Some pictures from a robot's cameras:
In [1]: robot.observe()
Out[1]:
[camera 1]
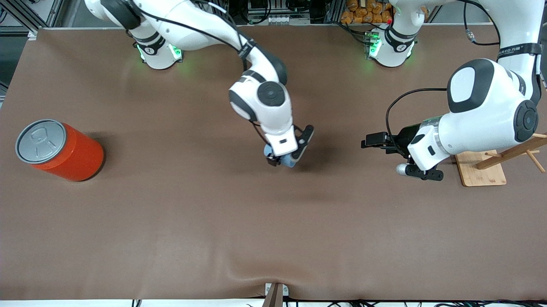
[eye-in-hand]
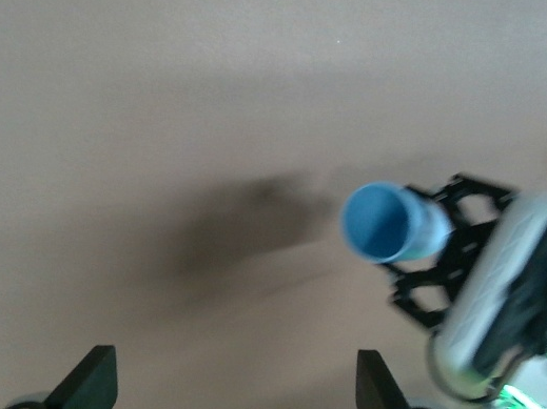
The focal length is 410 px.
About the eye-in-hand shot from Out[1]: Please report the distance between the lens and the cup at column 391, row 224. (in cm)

Approx. 35.6 cm.

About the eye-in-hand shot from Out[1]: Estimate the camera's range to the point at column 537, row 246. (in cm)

Approx. 27.8 cm.

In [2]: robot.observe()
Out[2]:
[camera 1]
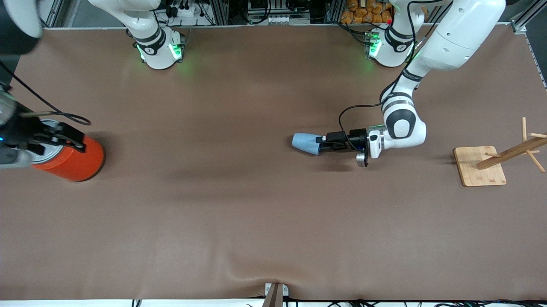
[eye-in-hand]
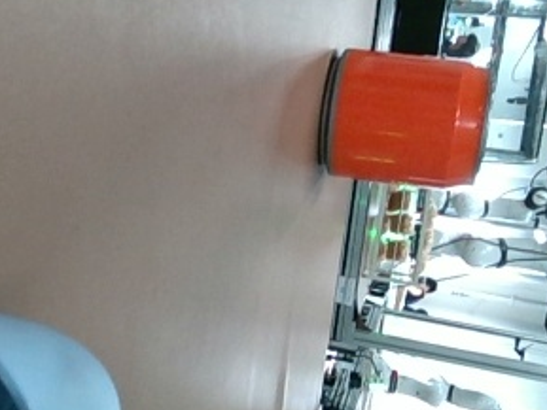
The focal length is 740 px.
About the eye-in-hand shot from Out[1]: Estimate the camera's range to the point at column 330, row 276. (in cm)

Approx. 58.4 cm.

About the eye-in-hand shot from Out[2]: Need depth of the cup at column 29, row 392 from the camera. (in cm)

Approx. 14.9 cm.

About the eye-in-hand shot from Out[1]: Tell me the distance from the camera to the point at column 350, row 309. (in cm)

Approx. 62.4 cm.

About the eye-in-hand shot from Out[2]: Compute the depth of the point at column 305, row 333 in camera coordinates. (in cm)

Approx. 118.6 cm.

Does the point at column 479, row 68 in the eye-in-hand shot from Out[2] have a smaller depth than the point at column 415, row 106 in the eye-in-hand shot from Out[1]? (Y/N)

N.

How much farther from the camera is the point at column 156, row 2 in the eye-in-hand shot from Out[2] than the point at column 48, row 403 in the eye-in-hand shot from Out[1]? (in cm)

25.6 cm.

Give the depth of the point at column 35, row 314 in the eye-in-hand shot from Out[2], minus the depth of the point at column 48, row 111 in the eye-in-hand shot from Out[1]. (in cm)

-7.3 cm.

